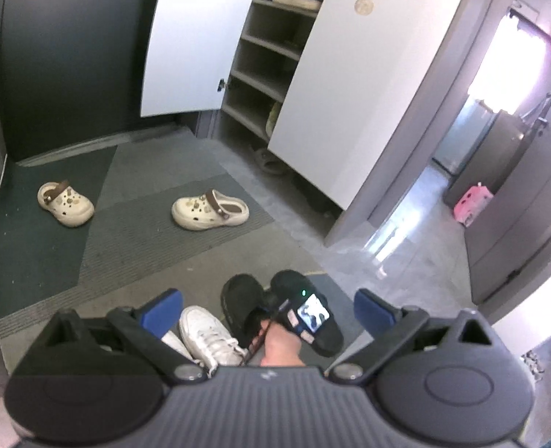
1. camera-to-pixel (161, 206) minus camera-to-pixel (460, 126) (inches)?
around -47in
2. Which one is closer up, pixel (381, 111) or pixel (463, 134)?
pixel (381, 111)
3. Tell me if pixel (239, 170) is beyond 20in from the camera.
yes
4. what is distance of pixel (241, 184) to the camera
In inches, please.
around 43in
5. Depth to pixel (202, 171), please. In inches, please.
around 42in
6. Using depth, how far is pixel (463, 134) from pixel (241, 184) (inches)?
around 90in
